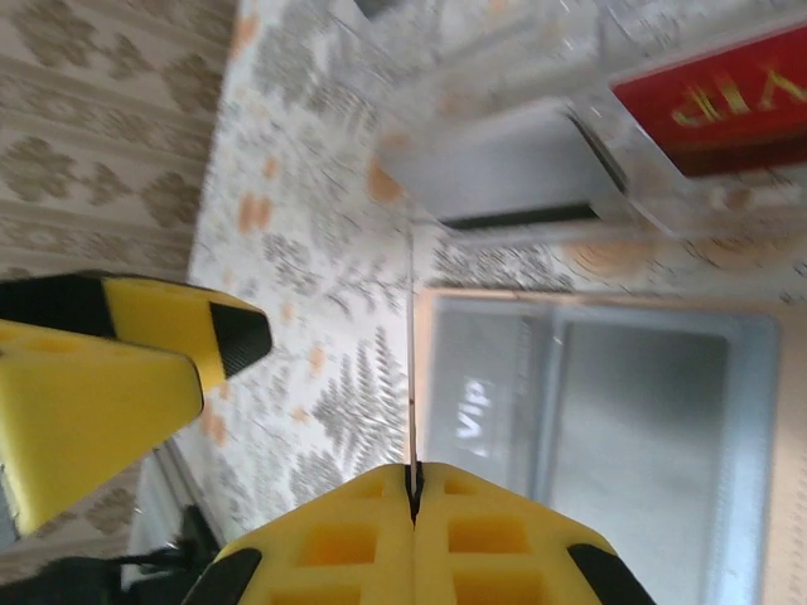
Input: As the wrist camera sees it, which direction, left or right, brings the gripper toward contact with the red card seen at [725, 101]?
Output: right
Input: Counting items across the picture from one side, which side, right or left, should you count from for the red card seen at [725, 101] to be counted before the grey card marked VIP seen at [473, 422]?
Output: right
